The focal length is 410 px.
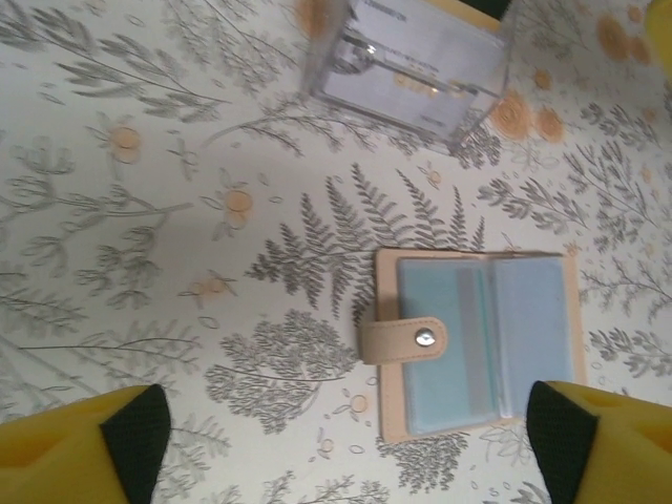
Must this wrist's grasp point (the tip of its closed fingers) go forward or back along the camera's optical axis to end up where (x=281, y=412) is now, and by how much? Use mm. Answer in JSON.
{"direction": "forward", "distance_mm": 104}

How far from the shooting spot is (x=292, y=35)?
0.766ft

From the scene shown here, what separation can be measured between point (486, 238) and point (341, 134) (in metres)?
0.117

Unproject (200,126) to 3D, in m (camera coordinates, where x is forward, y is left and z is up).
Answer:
(0.203, 0.070, 0.063)

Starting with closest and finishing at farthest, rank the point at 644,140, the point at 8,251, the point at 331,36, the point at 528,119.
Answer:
1. the point at 8,251
2. the point at 331,36
3. the point at 528,119
4. the point at 644,140

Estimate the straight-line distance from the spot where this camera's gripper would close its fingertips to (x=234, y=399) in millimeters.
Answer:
114

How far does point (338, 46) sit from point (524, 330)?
0.198 m

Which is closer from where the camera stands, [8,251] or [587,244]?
[8,251]

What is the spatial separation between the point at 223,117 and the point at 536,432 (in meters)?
0.192

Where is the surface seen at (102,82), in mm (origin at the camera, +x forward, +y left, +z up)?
(188, 110, 79)

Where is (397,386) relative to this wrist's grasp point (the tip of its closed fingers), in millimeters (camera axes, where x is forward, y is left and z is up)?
(129, -30, -39)

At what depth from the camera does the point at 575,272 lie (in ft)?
0.953

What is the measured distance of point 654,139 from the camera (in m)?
0.371

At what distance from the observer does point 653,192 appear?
357 mm

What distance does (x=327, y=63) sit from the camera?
0.703 feet

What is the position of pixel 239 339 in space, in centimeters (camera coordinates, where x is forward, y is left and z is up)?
(19.5, 4.7, -4.1)

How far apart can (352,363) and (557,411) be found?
14.3cm

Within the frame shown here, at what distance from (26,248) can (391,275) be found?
17.1 cm

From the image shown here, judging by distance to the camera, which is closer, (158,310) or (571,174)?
(158,310)

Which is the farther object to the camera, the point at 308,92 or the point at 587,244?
the point at 587,244

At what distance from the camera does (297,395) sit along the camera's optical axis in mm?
202

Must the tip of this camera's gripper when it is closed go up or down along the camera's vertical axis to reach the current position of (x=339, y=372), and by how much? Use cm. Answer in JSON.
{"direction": "down", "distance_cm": 2.8}

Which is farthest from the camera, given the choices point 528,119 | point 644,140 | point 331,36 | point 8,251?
point 644,140

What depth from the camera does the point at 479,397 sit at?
232 millimetres

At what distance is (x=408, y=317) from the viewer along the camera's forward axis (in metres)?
0.225

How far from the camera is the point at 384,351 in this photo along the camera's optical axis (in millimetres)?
205

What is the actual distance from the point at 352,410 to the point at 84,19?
23.0 centimetres
